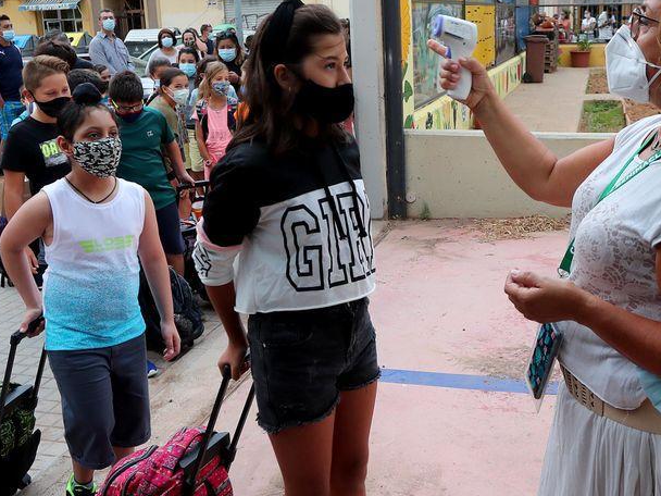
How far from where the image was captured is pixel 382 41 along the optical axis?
7.35 metres

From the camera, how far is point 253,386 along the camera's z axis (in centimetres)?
243

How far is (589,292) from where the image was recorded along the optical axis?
177 cm

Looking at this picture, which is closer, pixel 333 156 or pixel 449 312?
pixel 333 156

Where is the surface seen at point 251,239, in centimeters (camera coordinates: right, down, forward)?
(-22, -2, 229)

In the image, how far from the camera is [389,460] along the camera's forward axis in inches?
144

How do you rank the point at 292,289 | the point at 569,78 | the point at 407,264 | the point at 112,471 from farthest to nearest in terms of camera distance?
the point at 569,78 → the point at 407,264 → the point at 112,471 → the point at 292,289

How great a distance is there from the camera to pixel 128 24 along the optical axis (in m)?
40.2

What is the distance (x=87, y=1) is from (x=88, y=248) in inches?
1590

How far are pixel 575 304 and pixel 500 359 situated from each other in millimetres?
3066

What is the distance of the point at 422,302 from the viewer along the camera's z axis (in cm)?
563

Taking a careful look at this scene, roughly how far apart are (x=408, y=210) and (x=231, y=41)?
4328 mm

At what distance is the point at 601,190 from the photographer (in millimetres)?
1885

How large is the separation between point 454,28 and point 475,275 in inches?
156

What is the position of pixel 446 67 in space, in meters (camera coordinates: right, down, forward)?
(0.33, -0.51, 2.30)

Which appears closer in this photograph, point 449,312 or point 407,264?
point 449,312

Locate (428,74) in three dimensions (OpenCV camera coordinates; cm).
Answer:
(103, -180, 849)

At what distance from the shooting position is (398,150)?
7.50 metres

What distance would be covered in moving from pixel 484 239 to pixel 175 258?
2752 millimetres

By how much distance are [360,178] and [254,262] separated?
45 cm

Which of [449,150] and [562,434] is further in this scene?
[449,150]

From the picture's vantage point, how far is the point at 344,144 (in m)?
2.40

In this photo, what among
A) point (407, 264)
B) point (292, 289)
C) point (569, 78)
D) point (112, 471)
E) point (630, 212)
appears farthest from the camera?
point (569, 78)
